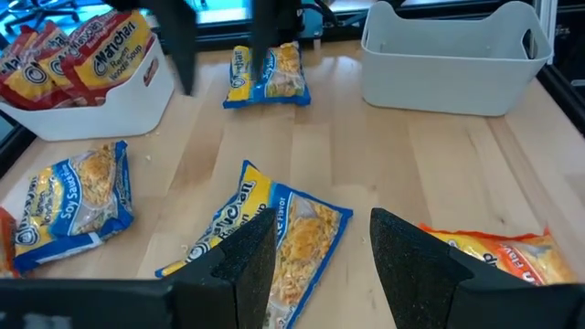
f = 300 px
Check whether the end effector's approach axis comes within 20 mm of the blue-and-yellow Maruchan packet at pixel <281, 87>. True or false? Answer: False.
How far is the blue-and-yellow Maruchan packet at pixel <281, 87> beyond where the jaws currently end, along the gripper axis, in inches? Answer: About 12.4 in.
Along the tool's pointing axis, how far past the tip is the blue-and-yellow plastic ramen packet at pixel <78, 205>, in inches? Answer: About 7.1 in.
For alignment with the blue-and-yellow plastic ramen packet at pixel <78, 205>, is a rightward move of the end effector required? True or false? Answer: False.
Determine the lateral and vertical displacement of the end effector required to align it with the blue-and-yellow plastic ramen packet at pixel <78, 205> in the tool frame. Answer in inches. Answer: Left: 9.5 in, then down: 3.5 in.
